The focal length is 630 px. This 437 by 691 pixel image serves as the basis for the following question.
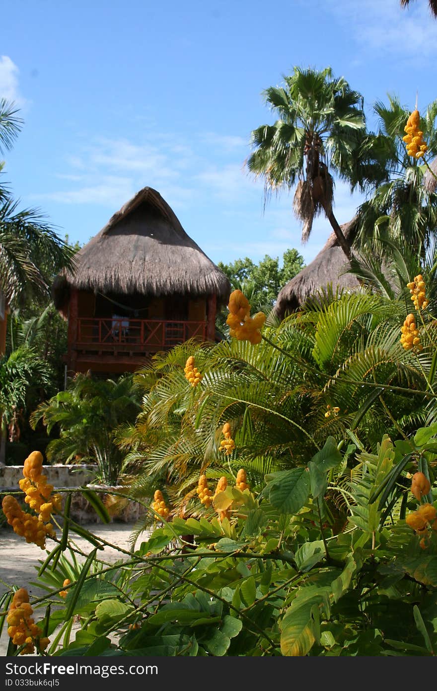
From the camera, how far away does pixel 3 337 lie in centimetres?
1725

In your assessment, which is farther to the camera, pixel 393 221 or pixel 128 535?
pixel 393 221

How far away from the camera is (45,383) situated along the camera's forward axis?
1745cm

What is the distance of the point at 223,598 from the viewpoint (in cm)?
111

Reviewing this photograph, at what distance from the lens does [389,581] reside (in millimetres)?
997

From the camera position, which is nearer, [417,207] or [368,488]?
[368,488]

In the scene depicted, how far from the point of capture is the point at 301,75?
49.9ft

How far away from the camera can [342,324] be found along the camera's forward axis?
4.52m

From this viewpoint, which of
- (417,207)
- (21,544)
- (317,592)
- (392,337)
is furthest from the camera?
(417,207)

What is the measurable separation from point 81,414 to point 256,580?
11.8m

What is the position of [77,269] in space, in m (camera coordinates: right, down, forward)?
(-3.49, -1.87, 15.69)

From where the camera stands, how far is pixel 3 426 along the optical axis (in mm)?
15453

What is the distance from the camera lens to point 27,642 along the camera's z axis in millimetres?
984

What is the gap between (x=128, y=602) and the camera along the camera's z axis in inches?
49.2

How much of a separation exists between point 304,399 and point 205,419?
2.65 ft

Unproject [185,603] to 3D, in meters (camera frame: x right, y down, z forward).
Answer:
(-0.06, 0.44, 1.09)

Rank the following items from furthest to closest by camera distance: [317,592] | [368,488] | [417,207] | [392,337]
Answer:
[417,207] > [392,337] > [368,488] > [317,592]

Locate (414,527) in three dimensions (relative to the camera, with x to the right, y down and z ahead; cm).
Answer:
(29, 27, 94)

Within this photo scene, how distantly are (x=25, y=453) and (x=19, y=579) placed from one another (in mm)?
11761

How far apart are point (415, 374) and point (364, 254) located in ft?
27.7

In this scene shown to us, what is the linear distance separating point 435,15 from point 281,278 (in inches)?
782

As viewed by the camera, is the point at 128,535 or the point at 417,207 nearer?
the point at 128,535

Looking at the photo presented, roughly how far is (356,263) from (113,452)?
5.97 meters
